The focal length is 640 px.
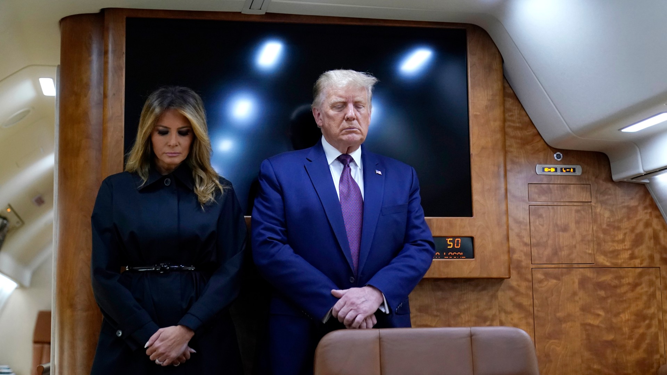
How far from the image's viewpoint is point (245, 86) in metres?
3.56

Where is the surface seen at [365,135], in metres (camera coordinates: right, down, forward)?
(0.16, -0.26, 3.20)

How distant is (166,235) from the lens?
9.28 feet

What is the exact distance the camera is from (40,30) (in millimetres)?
3797

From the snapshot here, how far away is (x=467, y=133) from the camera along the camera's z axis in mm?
3730

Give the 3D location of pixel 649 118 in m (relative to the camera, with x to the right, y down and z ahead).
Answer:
(1.59, -0.35, 3.22)

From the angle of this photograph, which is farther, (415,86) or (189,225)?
(415,86)

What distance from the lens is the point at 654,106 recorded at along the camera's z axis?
3.04 meters

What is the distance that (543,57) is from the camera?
3.48 meters

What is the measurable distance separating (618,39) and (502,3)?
2.49 feet

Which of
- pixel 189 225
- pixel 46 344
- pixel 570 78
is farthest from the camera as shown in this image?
pixel 46 344

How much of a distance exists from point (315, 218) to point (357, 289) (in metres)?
0.42

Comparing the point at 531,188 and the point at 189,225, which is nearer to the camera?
the point at 189,225

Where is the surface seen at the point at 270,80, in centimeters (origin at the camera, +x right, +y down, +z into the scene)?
(-35, -60, 359)

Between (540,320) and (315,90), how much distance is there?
6.02ft

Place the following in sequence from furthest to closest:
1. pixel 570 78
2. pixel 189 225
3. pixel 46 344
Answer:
pixel 46 344, pixel 570 78, pixel 189 225

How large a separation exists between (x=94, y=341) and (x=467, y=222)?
2.08 m

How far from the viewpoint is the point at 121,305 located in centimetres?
268

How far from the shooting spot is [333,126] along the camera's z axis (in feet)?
10.4

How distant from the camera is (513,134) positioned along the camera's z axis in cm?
387

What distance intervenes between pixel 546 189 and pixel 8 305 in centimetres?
1142

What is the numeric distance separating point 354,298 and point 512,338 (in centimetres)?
77
